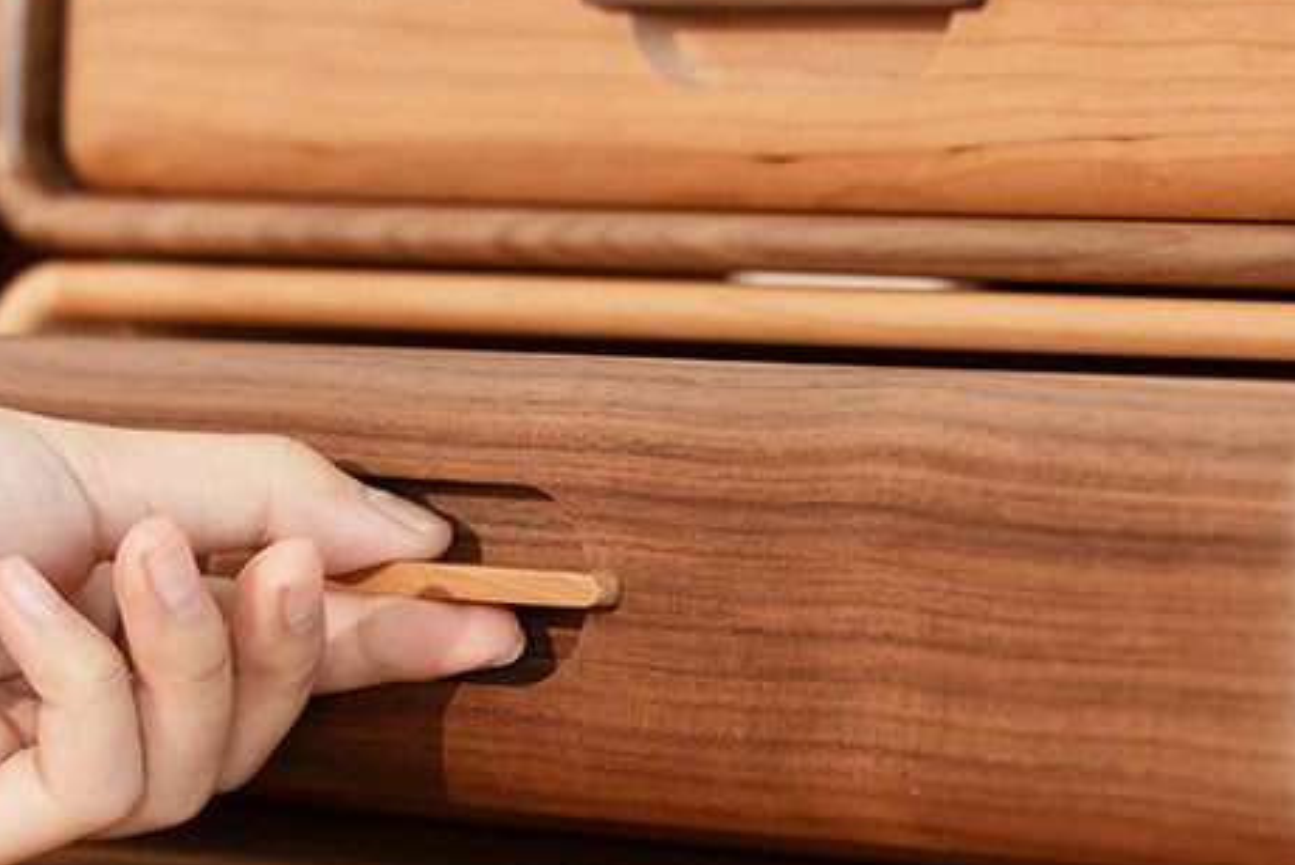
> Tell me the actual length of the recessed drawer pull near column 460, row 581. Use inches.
around 2.8in
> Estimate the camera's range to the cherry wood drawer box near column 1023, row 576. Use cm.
around 90.9cm
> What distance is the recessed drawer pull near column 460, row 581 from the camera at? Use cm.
around 97.1cm
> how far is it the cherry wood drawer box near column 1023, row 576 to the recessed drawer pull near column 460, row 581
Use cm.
around 11.2cm
